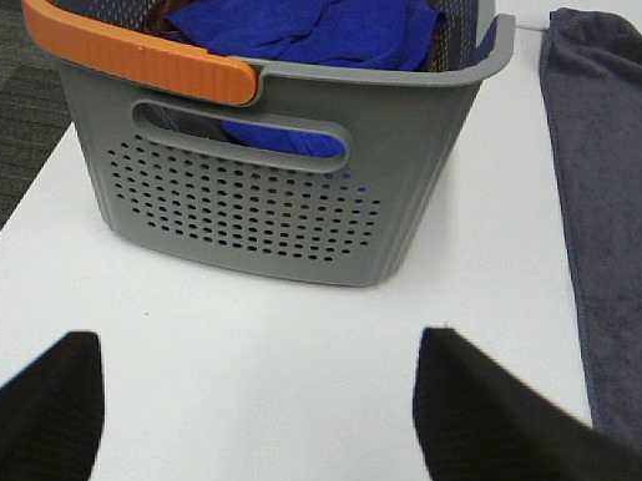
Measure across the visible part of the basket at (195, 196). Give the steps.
Physical span ≈ 22.4 cm
Edges: (71, 112), (466, 112)
Apparent span = 466 - 71 = 395 px
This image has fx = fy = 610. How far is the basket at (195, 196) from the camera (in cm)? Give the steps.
Distance from the camera = focal length * physical span / apparent span = 610 * 22.4 / 395 = 34.6 cm
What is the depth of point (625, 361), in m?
0.412
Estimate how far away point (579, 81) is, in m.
0.622
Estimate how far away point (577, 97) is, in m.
0.603
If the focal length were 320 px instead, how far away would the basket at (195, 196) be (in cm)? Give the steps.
Distance from the camera = focal length * physical span / apparent span = 320 * 22.4 / 395 = 18.1 cm
